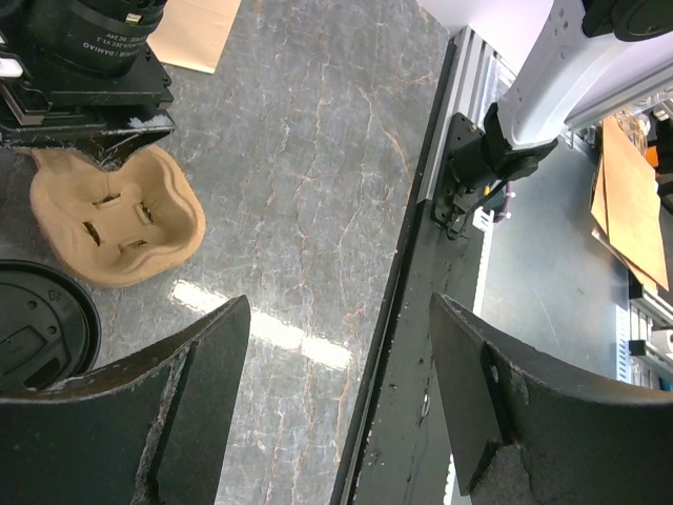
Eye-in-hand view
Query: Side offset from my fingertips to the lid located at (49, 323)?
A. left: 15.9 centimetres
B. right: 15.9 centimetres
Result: A.
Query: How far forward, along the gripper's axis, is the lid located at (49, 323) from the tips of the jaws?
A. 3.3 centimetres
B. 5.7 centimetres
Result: A.
